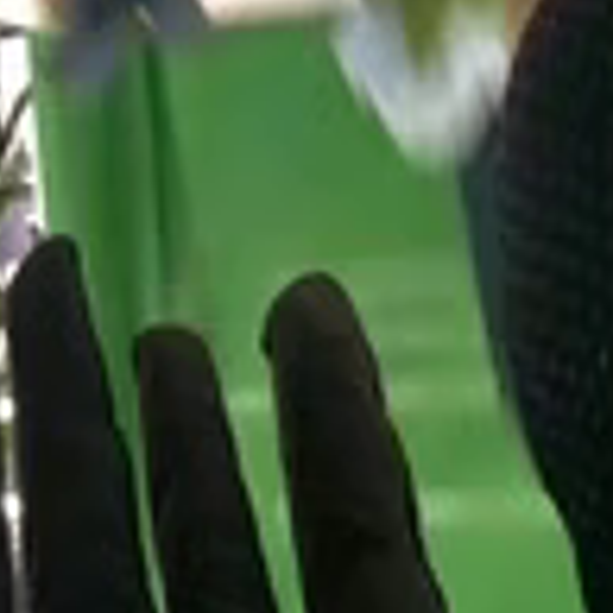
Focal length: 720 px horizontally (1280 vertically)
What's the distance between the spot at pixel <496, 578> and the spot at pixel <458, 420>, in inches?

My estimate is 6.7 in.

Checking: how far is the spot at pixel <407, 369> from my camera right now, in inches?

The depth is 48.7 in.

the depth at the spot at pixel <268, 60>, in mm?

It's roughly 1221 mm from the lens.

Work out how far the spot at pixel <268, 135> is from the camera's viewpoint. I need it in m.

Around 1.229 m.

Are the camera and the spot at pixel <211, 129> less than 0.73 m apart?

No

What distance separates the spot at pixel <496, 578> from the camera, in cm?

That's 125.5 cm.

